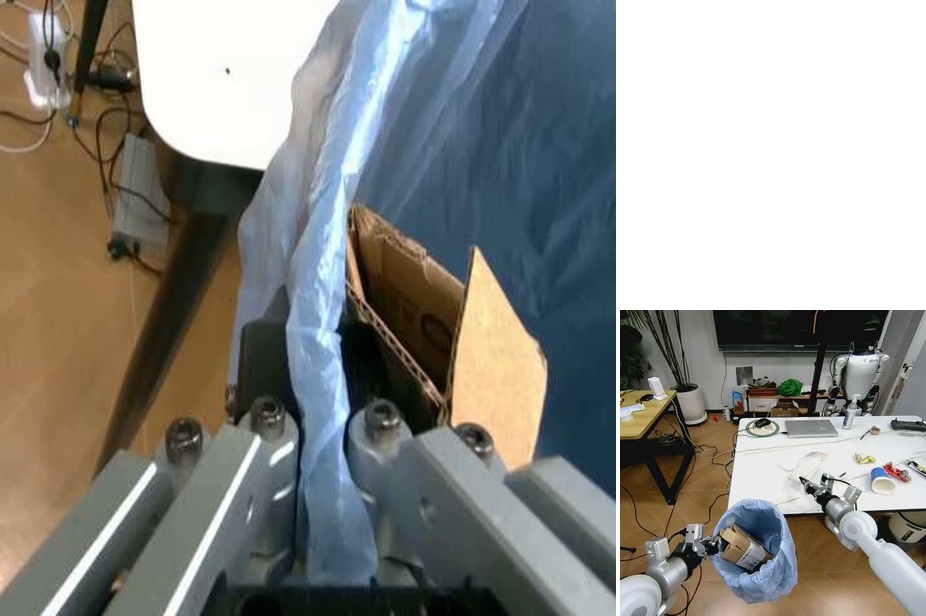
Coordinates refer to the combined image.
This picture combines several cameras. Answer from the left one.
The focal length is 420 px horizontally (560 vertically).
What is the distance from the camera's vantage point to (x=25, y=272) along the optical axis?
0.85 m

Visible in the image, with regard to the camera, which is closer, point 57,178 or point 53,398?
point 53,398

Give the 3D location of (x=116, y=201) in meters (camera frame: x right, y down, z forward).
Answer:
(-0.495, -0.205, 1.032)

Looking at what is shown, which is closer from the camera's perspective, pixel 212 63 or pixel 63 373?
pixel 212 63

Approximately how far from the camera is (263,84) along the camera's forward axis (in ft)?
0.71

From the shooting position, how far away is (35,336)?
818 millimetres

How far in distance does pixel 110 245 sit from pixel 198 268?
2.307 ft

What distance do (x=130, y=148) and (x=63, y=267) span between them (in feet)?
1.02

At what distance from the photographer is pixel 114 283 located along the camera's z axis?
37.58 inches

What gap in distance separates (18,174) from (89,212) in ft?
0.55

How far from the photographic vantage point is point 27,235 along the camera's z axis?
88.5 centimetres

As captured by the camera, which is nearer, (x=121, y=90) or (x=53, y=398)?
(x=53, y=398)

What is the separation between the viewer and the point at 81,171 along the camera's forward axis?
1014 mm

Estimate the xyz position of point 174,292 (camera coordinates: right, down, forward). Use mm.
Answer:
(-131, -11, 397)

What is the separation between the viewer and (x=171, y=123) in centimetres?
20.1

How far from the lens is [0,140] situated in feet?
3.05

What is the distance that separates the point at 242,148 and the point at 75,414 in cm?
78.5
